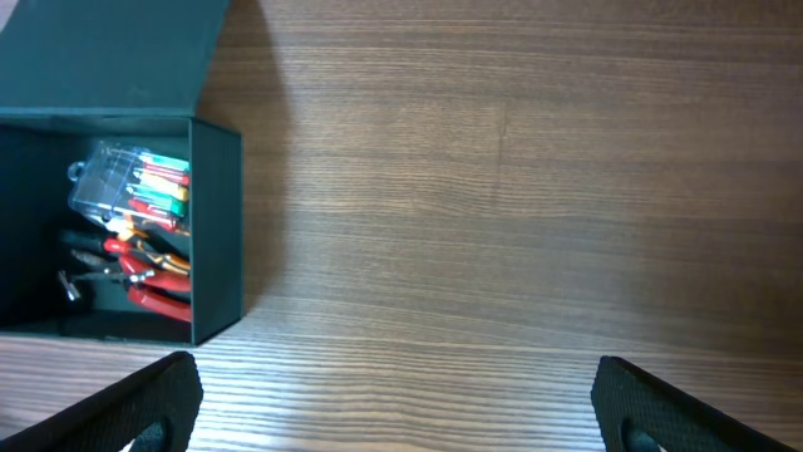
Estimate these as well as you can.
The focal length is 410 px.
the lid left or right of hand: Left
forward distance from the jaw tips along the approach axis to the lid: 28.5 cm
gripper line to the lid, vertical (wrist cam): 5.9 cm up
